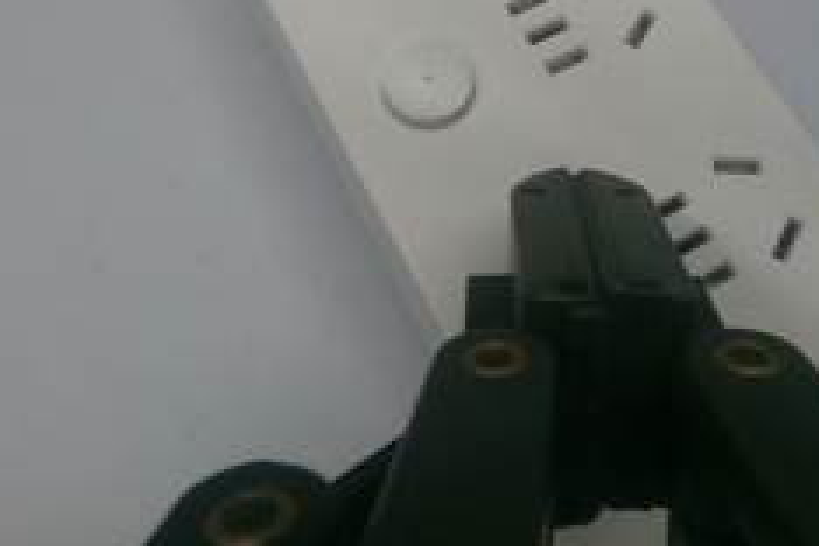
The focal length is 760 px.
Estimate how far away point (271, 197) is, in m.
0.146
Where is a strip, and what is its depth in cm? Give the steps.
Position in the image: (572, 33)
Edges: (381, 243), (708, 2)
Size in pixels = sqrt((708 - 381)^2 + (243 - 2)^2) = 406 px
Physical size ≈ 6.9 cm
Depth = focal length * physical size / size in pixels = 760 * 6.9 / 406 = 12.9 cm
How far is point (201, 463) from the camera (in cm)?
12.8
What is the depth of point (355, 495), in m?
0.062
